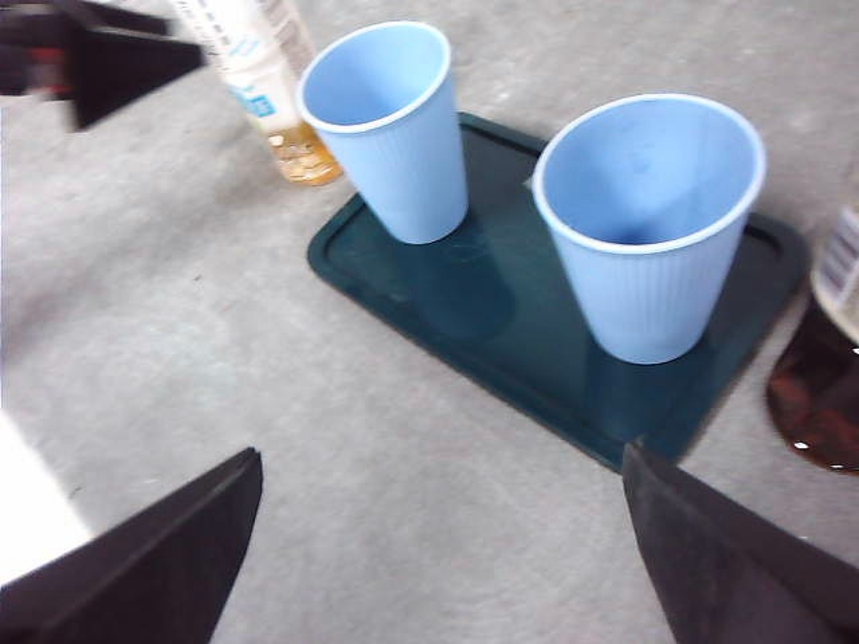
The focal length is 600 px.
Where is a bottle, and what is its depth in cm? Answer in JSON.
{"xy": [255, 40], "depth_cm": 35.4}
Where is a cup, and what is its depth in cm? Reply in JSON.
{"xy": [648, 184], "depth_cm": 28.5}
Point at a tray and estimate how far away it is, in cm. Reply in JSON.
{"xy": [481, 295], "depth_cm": 35.5}
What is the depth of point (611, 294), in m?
0.249
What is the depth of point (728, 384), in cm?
28.7
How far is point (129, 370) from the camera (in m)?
0.405
